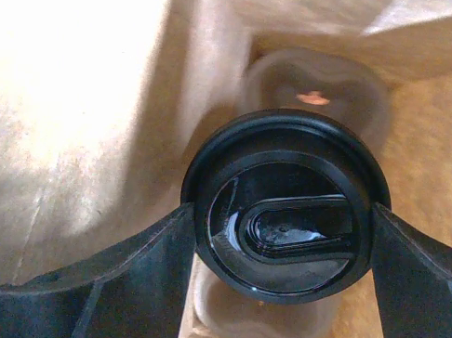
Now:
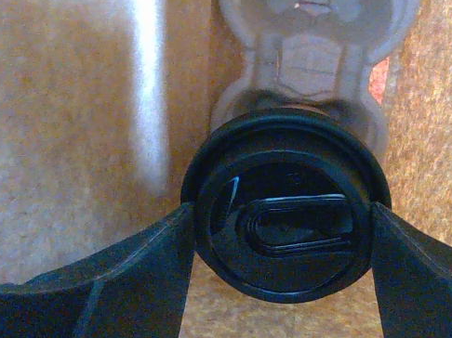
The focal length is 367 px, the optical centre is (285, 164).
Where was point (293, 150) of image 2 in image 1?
moved
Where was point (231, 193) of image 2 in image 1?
moved
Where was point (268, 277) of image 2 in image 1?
moved
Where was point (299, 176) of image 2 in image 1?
moved
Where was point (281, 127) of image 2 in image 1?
moved
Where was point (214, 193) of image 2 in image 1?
moved
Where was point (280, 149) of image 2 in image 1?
moved
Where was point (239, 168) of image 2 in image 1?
moved
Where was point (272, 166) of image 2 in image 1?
moved
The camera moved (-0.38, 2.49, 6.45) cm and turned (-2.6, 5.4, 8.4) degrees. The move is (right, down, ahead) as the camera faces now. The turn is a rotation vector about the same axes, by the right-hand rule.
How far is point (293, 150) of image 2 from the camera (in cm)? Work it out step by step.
In image 1: it moved, so can't triangulate
Depth by eye ~ 12.6 cm
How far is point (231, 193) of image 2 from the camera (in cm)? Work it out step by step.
In image 1: it moved, so can't triangulate
Depth by eye ~ 13.8 cm
